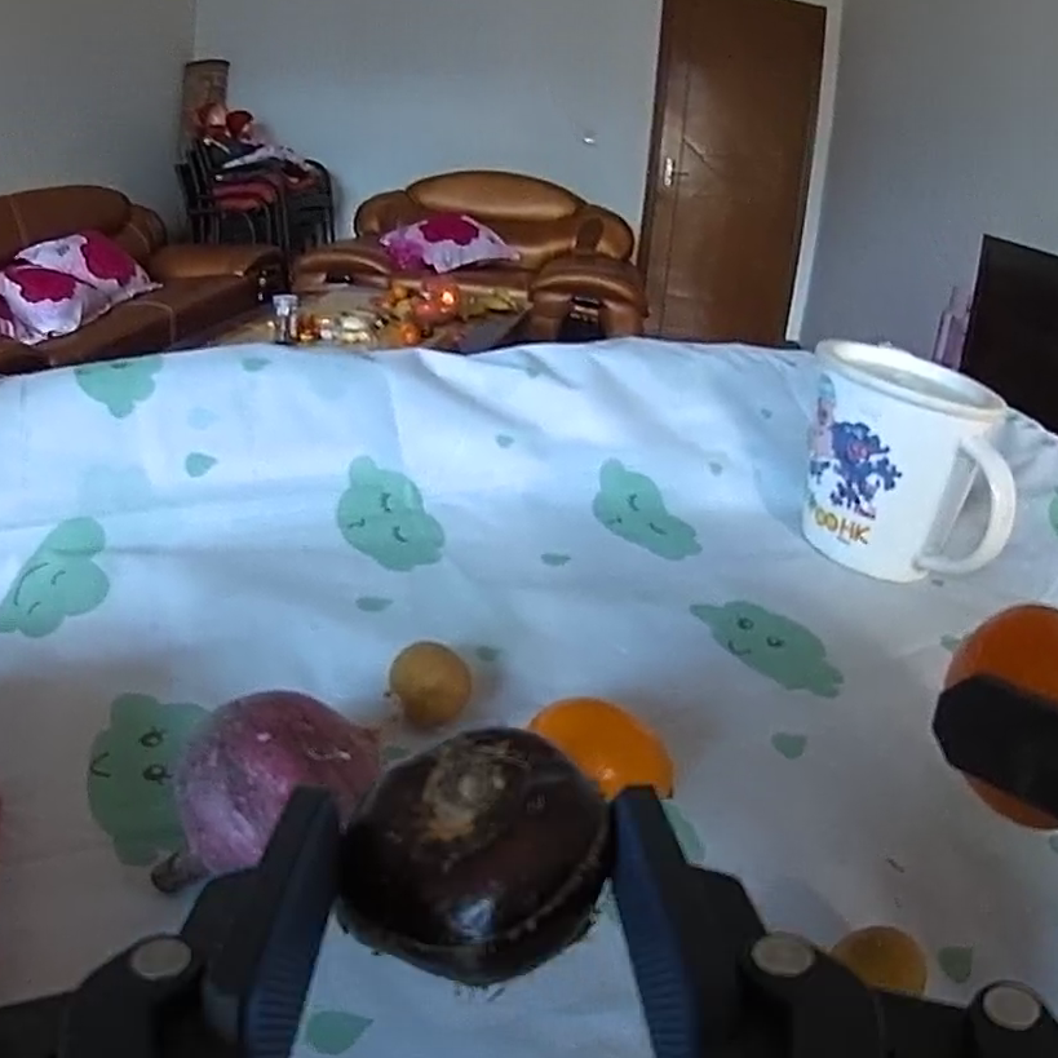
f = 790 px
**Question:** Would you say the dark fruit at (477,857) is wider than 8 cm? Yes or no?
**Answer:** No

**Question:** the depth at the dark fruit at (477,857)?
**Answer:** Approx. 107 mm

